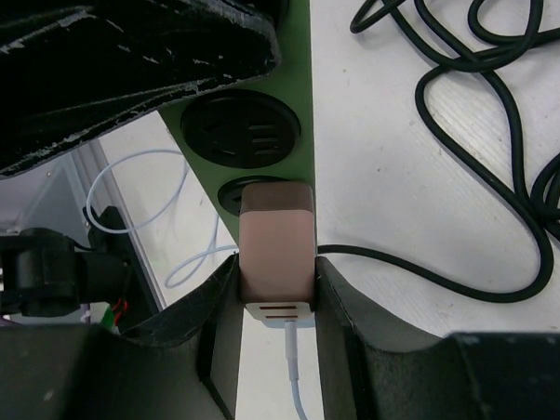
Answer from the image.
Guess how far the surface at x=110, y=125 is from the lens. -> 0.086 m.
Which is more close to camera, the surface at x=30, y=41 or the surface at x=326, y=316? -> The surface at x=30, y=41 is closer to the camera.
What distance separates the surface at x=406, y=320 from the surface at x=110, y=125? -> It comes to 0.260 m.
